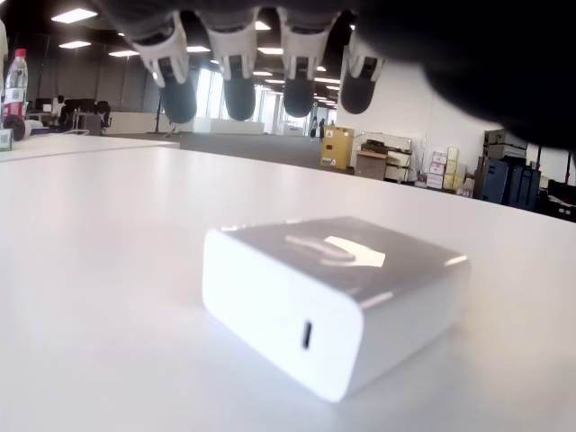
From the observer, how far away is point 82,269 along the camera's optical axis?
12.7cm

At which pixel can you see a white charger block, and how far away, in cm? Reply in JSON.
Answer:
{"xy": [334, 287], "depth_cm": 7.7}

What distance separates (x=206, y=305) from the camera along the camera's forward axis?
114 millimetres

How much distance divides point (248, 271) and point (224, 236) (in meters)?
0.014

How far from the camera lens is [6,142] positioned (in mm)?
410

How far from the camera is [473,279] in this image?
171 millimetres

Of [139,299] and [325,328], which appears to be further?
[139,299]

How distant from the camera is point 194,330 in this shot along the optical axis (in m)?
0.102

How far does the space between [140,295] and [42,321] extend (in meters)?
0.037

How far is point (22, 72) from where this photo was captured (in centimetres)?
60.4

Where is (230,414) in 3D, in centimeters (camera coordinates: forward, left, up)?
(7.1, 1.2, -4.1)

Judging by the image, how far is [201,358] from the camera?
90mm

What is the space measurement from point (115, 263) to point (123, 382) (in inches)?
2.92

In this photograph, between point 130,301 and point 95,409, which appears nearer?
point 95,409

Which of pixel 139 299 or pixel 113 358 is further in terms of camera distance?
pixel 139 299

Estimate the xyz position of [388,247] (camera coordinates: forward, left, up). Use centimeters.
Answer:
(11.0, -3.1, -0.8)

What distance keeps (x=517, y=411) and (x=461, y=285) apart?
47mm

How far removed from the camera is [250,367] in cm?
8.9
